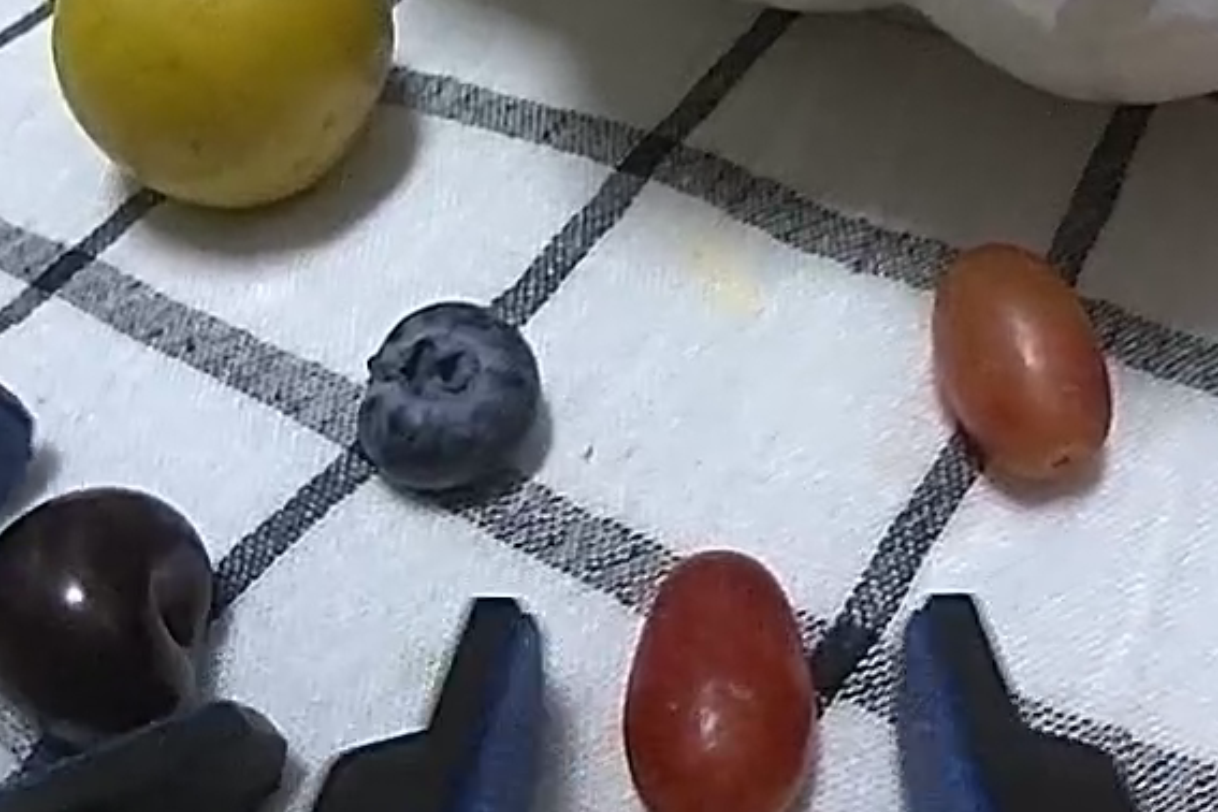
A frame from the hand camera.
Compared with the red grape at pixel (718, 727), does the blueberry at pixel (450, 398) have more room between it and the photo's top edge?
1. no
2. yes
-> 1. no
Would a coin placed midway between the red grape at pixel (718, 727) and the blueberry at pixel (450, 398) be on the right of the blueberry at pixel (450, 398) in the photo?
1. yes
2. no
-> 1. yes
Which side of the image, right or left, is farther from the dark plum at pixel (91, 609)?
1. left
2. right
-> 2. right
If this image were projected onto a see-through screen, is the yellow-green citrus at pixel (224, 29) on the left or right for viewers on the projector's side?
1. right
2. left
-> 2. left
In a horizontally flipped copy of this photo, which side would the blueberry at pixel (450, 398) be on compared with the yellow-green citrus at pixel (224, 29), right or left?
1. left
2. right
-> 1. left
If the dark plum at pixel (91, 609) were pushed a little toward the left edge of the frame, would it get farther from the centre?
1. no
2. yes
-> 2. yes
